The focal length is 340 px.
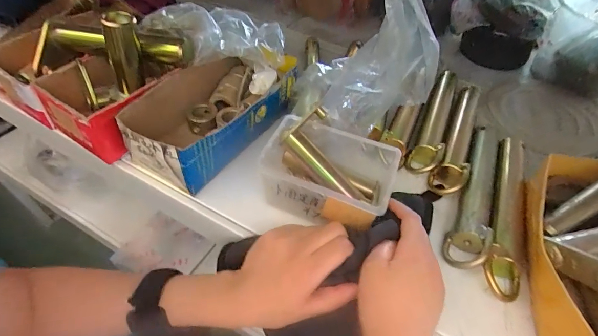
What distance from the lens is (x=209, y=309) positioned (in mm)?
304

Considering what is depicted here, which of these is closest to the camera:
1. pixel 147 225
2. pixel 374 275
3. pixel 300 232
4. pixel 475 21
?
pixel 374 275

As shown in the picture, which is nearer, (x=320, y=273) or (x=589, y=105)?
(x=320, y=273)

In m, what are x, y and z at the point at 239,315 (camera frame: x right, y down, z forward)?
(-0.053, 0.130, 0.297)

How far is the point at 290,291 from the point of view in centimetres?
28.4

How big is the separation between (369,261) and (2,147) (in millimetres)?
1006

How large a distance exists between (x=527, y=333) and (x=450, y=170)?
0.170m

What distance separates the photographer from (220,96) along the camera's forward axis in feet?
1.410

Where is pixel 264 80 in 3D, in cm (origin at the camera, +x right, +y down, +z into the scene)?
(-4.1, -10.6, 40.6)

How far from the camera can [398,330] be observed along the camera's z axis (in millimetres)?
248

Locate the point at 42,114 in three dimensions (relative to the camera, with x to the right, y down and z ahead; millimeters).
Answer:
(-308, -64, 403)

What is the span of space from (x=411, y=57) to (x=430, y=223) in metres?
0.186

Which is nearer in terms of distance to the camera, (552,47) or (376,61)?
(376,61)

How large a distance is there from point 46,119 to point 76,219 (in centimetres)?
42.0

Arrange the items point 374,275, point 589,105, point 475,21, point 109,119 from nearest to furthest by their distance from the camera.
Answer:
1. point 374,275
2. point 109,119
3. point 589,105
4. point 475,21

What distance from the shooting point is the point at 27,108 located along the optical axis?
1.343ft

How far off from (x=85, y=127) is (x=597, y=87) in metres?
0.677

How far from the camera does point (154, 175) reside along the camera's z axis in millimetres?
377

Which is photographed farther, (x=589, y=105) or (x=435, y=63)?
(x=589, y=105)

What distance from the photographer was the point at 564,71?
1.670ft

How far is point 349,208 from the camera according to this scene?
0.996ft

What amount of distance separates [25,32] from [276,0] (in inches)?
17.30

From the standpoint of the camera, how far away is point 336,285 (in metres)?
0.287
